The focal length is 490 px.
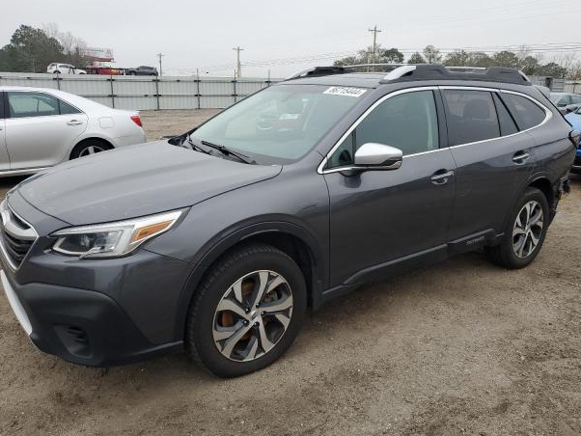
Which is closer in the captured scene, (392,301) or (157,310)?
(157,310)

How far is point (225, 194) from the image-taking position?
264 centimetres

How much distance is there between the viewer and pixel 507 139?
13.6ft

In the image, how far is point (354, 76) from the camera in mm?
3749

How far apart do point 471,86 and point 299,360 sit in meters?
2.59

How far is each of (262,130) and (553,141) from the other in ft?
9.19

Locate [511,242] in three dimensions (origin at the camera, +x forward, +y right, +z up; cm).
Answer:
(440, 197, -22)

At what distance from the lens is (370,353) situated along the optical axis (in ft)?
10.4

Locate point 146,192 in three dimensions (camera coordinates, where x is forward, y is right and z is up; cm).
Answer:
(261, -77, 14)

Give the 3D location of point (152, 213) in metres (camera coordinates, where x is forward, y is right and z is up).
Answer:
(2.43, -0.69, 0.02)

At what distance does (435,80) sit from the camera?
376cm

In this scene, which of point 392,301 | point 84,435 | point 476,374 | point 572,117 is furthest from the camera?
point 572,117

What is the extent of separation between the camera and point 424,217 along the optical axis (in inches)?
138

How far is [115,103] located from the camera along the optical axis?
86.7ft

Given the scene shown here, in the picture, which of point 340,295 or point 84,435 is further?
point 340,295

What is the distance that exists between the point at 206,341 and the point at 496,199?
8.87 feet

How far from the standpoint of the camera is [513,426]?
2.53 metres

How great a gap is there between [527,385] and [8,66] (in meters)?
55.2

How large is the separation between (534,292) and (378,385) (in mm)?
2075

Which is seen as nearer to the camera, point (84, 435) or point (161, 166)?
point (84, 435)

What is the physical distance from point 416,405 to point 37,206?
233 cm

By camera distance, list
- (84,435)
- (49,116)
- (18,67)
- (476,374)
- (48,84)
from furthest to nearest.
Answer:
(18,67) > (48,84) > (49,116) > (476,374) > (84,435)

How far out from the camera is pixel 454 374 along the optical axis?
2967mm
